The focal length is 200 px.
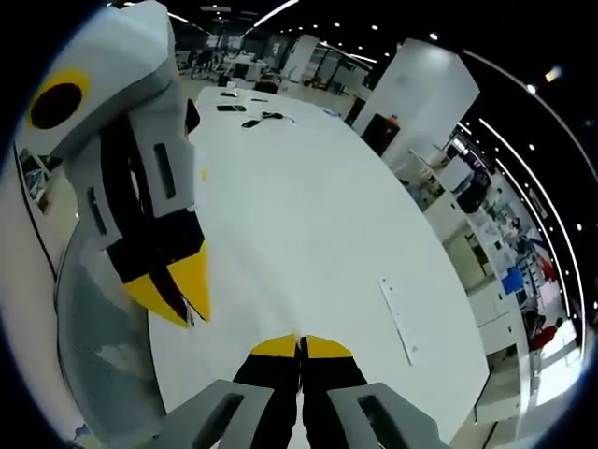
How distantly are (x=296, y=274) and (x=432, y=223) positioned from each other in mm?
2361

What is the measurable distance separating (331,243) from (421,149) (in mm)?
2597

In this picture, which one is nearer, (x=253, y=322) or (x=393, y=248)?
(x=253, y=322)

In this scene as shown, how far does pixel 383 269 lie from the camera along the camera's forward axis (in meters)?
0.572

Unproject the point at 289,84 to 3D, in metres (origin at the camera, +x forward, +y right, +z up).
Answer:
(4.381, -0.301, 4.488)

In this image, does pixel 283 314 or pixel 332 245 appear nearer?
pixel 283 314

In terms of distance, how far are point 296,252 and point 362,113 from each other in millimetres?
3277

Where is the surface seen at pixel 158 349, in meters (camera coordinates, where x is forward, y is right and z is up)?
(0.246, -0.252, -0.193)

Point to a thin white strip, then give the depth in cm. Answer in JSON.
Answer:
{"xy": [404, 323], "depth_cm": 48.1}

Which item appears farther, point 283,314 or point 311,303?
point 311,303

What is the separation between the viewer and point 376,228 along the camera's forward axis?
68.1 centimetres

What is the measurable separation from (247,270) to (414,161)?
3.120 meters

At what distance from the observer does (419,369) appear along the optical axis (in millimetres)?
403

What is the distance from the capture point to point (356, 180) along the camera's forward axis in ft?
2.764

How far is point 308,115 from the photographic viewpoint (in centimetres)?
121.8

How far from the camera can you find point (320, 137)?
3.303 feet

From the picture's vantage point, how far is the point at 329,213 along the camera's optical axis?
62.3cm

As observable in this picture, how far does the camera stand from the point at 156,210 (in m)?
0.076
